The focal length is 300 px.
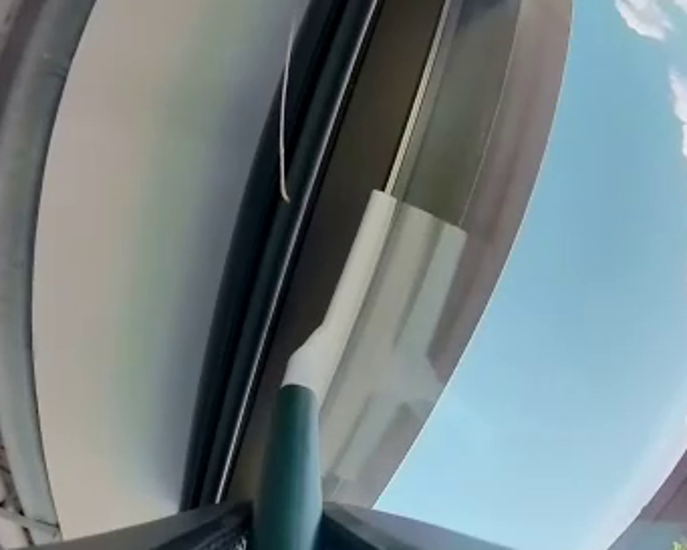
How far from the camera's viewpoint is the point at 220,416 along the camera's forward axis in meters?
0.23

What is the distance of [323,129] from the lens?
195 mm

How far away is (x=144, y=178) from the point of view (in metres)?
0.29

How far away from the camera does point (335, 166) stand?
21.5 centimetres

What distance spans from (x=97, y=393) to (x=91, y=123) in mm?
334

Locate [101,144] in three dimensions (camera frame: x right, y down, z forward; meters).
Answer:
(-0.250, -0.159, 0.275)

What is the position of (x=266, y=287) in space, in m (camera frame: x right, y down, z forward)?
(-0.053, 0.007, 0.212)

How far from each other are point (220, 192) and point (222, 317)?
0.15m

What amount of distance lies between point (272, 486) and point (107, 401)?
0.38 meters

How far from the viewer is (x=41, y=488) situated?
0.47 m

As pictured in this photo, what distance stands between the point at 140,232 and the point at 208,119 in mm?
141

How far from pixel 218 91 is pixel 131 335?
29.2 cm

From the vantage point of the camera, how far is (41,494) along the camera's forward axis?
0.47m

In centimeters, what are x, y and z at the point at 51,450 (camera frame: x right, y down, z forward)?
(-45.3, 24.4, 29.1)

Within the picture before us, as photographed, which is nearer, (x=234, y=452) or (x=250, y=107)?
(x=234, y=452)

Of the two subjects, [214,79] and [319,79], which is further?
[214,79]

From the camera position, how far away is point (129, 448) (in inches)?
12.82

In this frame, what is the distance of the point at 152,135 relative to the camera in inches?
11.36

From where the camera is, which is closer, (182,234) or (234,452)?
(234,452)

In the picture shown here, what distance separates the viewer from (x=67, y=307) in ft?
0.93

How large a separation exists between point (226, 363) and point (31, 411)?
2.378 ft
